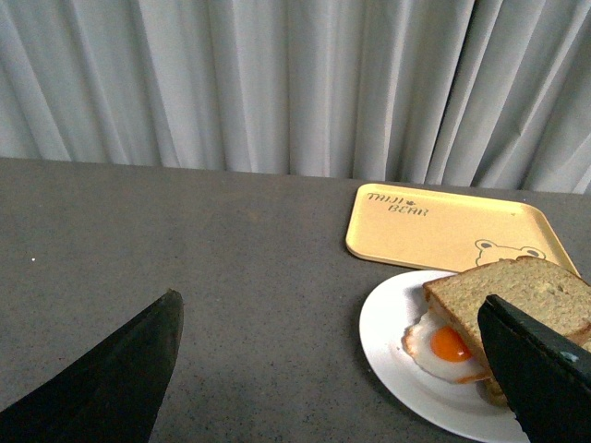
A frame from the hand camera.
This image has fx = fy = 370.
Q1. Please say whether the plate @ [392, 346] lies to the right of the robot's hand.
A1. Yes

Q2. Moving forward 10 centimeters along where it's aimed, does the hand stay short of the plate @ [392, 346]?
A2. Yes

